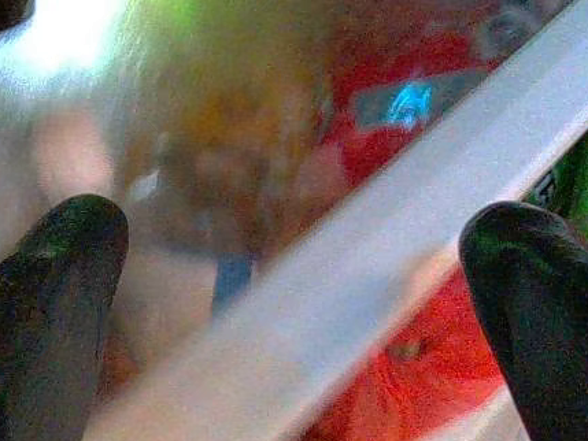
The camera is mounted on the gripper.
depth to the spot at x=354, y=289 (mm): 130
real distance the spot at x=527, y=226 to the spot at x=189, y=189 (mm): 181
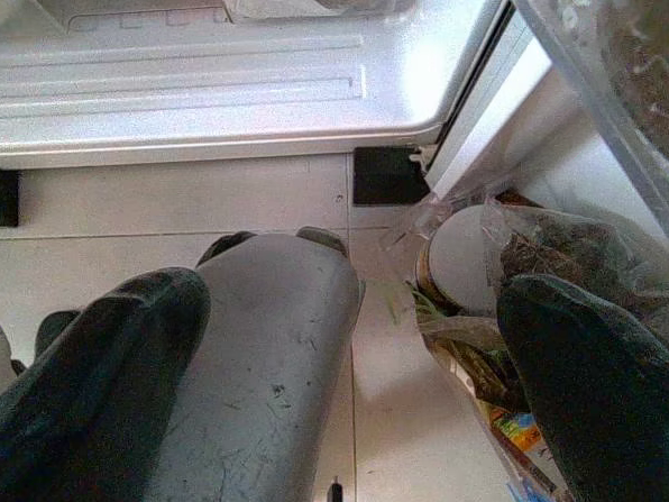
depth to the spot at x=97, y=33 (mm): 415
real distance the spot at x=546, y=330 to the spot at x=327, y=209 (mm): 427
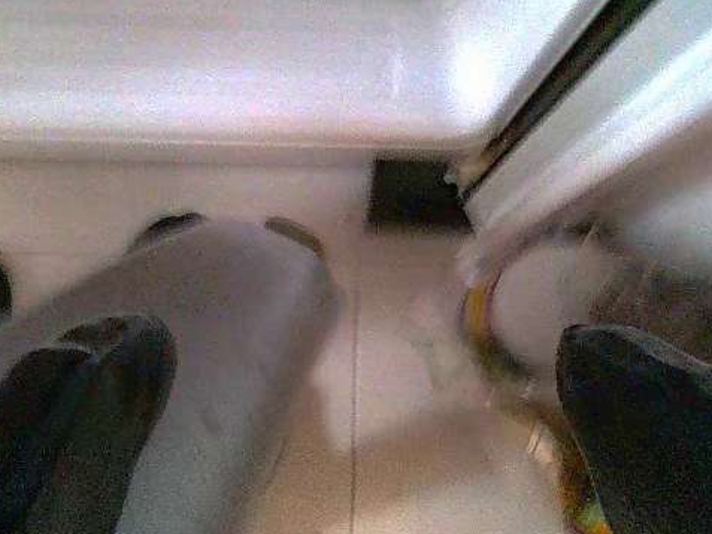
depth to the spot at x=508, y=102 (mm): 369
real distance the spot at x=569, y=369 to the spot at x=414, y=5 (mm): 365
